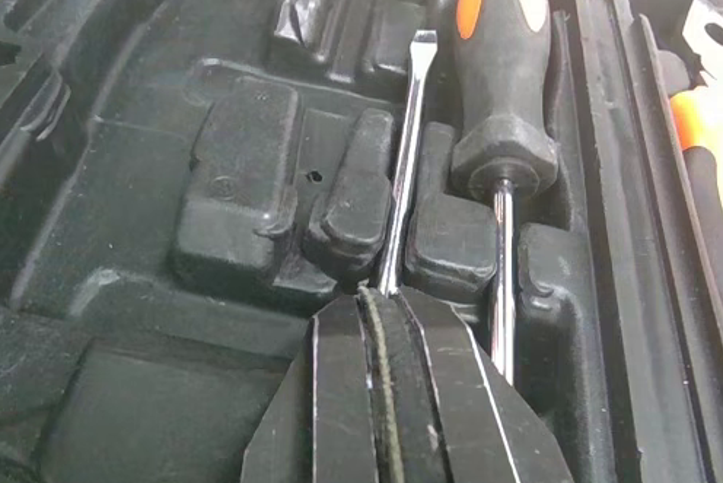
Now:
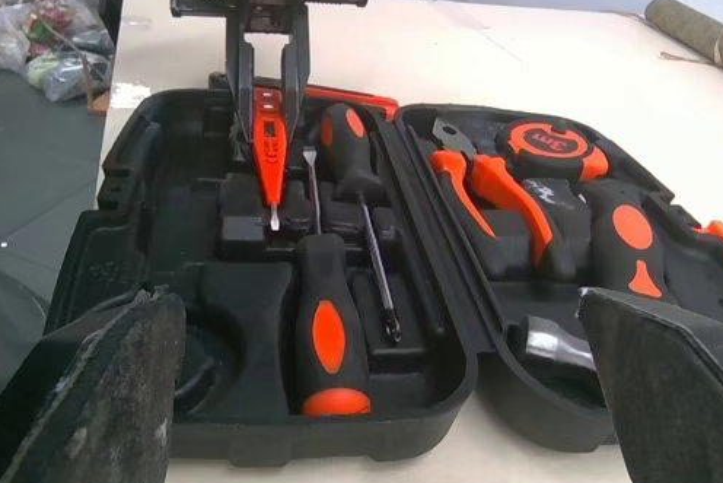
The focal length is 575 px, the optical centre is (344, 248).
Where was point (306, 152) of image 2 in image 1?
[418, 43]
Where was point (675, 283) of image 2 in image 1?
out of view
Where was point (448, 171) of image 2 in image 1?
[709, 147]
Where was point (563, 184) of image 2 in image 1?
out of view
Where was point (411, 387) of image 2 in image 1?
out of view
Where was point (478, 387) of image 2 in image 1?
out of view
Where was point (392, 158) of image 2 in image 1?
[595, 96]
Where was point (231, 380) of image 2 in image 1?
out of view
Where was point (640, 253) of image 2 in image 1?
out of view
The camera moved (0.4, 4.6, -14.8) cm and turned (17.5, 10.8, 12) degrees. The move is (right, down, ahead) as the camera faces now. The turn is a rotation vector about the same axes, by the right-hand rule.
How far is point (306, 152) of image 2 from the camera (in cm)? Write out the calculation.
In image 1: (418, 43)
Lens distortion: small
With the camera's turn undone = (418, 43) rotated by (-17.5, -10.8, -12) degrees = (284, 227)
Parallax in y = 227 - 152 = 75 px
Pixels from centre = 227 - 248 = -21 px
Depth = (focal length * move down - pixels from centre * move ahead) / parallax = (575 * 4.6 - (-21) * (-14.8)) / 75 = (2645 - 310.8) / 75 = 2334.2 / 75 = 31.1 cm
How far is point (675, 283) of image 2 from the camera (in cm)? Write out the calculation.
In image 1: out of view, so can't triangulate
Estimated depth ≈ 25.4 cm
